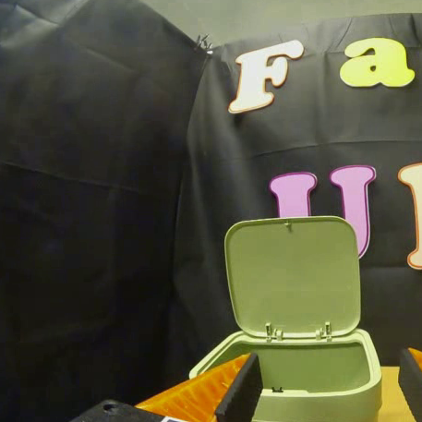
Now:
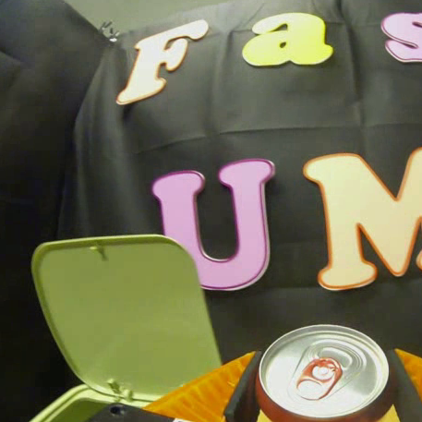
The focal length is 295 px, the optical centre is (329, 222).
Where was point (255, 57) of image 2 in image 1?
[351, 79]
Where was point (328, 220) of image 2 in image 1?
[416, 214]
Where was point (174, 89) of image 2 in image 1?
[284, 102]
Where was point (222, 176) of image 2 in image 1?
[333, 178]
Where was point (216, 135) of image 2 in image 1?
[326, 144]
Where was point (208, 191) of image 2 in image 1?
[320, 189]
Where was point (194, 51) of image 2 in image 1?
[295, 69]
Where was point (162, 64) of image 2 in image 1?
[268, 79]
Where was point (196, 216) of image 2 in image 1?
[309, 209]
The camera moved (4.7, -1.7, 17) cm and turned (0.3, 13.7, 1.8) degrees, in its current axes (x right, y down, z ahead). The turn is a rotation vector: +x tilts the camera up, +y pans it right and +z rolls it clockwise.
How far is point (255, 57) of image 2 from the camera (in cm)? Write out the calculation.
Same point in image 1: (351, 79)
Lens distortion: too large to triangulate
Depth by eye: about 61.4 cm
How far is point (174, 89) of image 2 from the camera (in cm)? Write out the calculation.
Same point in image 1: (284, 102)
Lens distortion: too large to triangulate
Depth by eye: about 60.8 cm
